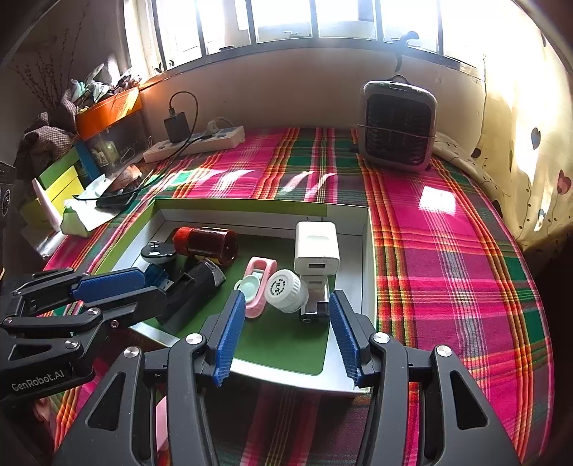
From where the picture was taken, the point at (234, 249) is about eight inches away.
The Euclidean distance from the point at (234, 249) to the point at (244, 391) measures five inches.
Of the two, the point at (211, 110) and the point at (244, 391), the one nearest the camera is the point at (244, 391).
